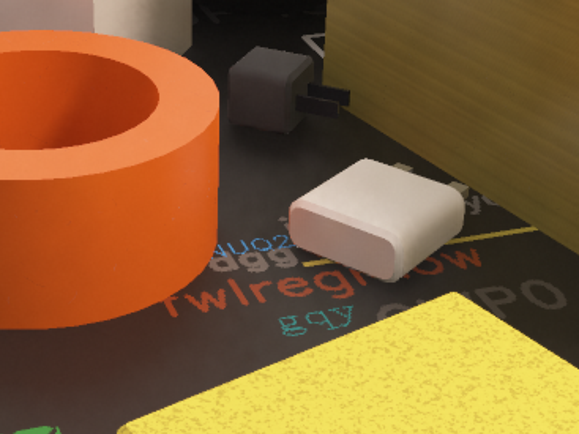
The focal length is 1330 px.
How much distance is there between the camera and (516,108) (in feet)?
1.451

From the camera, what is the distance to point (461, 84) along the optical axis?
464 mm

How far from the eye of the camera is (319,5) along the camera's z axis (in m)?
0.634

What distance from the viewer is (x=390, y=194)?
425 millimetres

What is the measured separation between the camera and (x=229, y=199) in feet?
1.497

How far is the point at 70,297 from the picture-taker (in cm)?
37.8

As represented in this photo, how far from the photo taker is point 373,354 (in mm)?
328

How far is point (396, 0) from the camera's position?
1.586 feet

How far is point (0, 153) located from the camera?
0.371 metres
